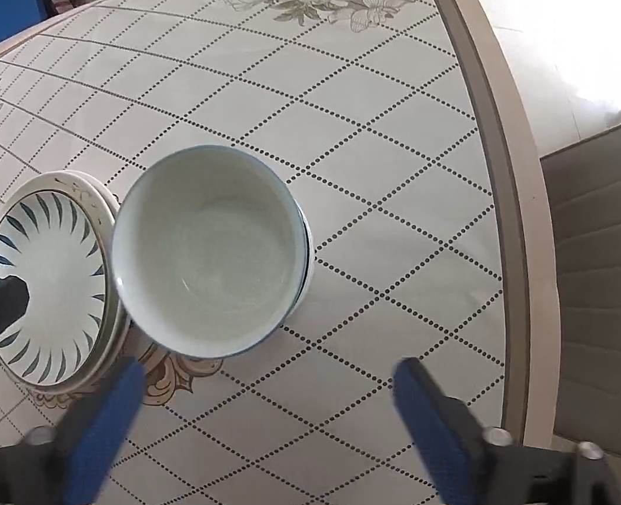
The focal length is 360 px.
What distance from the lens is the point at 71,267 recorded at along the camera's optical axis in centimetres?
27.6

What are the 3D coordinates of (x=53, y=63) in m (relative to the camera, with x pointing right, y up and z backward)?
(-0.329, 0.258, -0.343)

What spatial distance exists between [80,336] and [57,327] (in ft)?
0.110

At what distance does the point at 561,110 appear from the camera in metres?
0.990

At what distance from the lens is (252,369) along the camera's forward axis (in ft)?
0.898

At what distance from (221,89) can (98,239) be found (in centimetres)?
17.5

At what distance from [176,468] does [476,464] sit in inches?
11.49

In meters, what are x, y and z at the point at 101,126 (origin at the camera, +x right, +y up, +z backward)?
(-0.213, 0.135, -0.317)

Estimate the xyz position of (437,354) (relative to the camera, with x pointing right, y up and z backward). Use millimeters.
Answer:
(100, -77, -261)

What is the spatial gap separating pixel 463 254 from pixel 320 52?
0.710ft

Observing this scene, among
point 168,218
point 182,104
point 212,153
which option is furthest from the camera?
point 182,104

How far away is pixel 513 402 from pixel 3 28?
1.319 meters

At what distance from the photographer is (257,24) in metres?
0.312

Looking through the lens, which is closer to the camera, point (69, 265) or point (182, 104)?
point (69, 265)

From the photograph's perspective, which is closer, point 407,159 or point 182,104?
point 407,159

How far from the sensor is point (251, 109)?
30.0cm

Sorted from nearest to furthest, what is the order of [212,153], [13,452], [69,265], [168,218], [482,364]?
[13,452] < [212,153] < [168,218] < [482,364] < [69,265]

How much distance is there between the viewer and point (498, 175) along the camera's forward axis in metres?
0.273

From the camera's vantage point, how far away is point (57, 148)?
0.321m

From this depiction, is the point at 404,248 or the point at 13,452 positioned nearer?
the point at 13,452

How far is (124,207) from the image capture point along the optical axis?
0.637 feet

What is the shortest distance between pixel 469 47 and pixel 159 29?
12.87 inches

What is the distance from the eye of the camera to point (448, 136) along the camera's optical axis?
0.281 m
